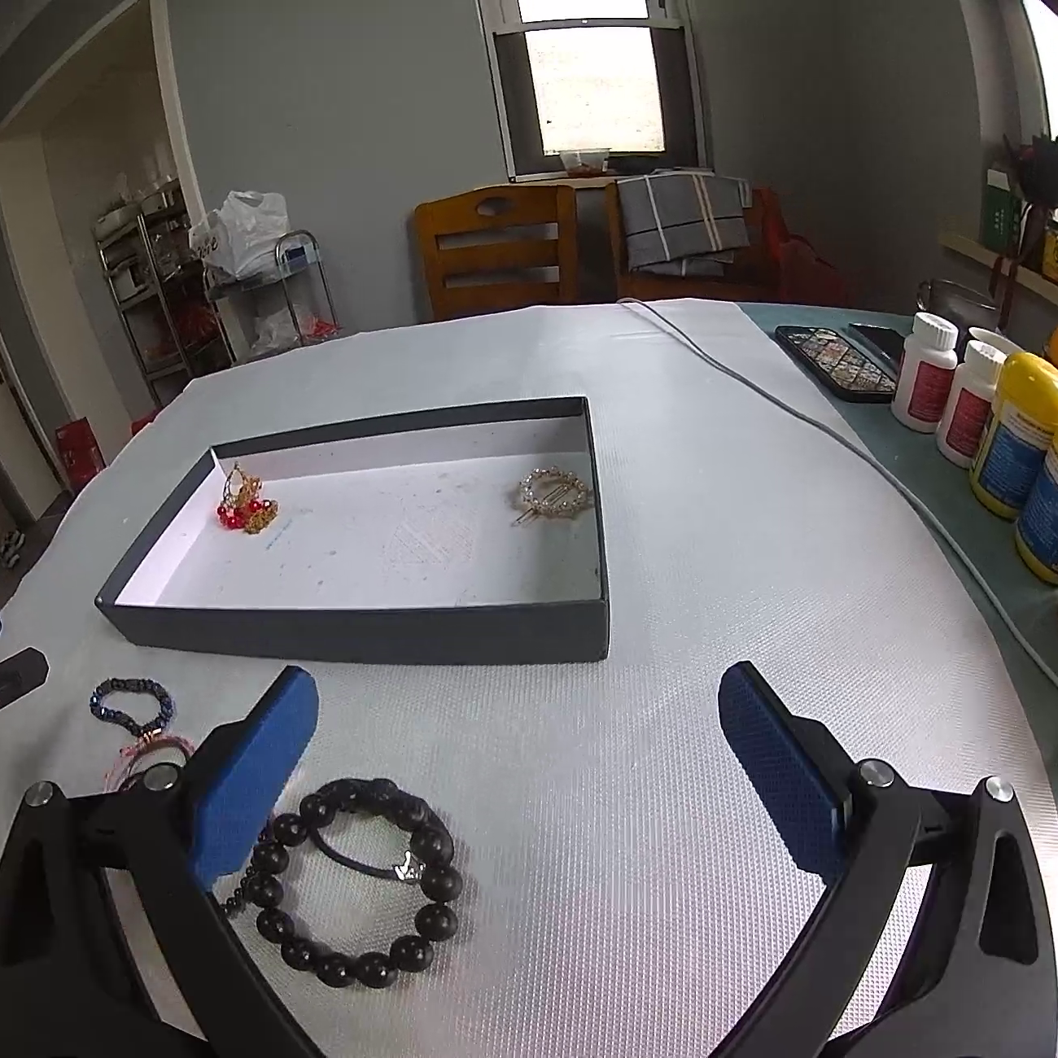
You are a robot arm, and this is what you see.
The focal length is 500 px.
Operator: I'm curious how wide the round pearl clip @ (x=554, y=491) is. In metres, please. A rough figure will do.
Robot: around 0.04 metres
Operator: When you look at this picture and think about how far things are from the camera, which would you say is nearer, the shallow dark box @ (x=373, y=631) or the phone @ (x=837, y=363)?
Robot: the shallow dark box
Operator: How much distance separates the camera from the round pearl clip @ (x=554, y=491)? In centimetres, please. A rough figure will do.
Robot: around 29 centimetres
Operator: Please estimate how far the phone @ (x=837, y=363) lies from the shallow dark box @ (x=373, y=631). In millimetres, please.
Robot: around 450 millimetres
